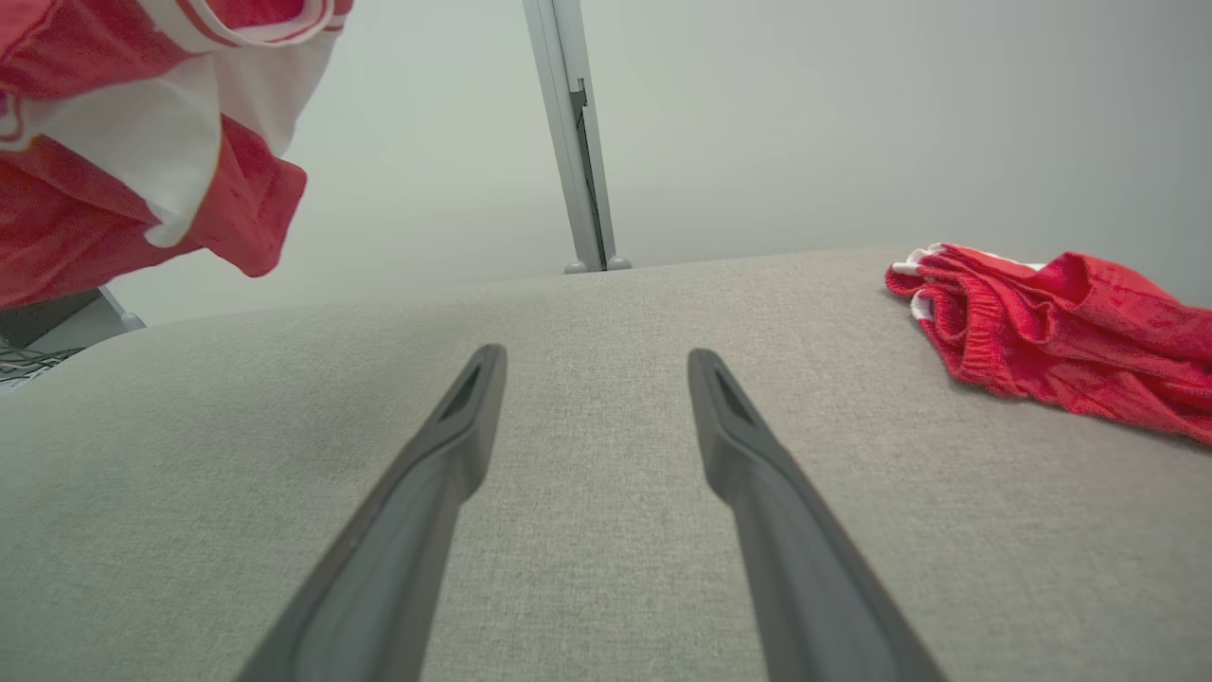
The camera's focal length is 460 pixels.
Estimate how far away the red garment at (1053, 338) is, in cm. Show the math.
Real size ≈ 7.6 cm
Edges: (1039, 401), (1073, 253)
Apparent size = √((1073 - 1039)² + (401 - 253)²) = 152 px
Distance from the camera = focal length · real size / apparent size = 460 · 7.6 / 152 = 23.0 cm
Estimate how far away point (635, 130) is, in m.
0.622
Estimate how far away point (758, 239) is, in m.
0.690
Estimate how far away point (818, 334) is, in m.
0.303
